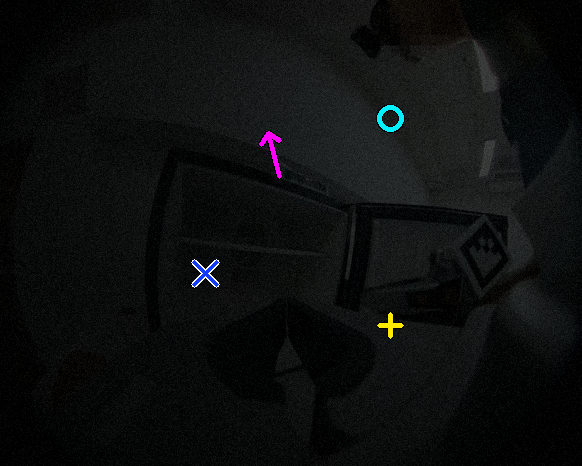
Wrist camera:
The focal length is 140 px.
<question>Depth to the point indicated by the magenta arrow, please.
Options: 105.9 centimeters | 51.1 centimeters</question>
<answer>51.1 centimeters</answer>
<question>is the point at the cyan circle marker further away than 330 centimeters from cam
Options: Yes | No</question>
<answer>No</answer>
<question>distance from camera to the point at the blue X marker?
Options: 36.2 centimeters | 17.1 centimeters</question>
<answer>36.2 centimeters</answer>
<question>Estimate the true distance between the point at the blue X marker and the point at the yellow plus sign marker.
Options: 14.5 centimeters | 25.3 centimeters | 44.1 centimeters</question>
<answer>44.1 centimeters</answer>
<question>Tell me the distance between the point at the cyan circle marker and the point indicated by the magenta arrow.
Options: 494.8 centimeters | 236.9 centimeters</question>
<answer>236.9 centimeters</answer>
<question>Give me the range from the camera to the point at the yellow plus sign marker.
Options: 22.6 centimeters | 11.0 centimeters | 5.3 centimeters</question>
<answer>5.3 centimeters</answer>
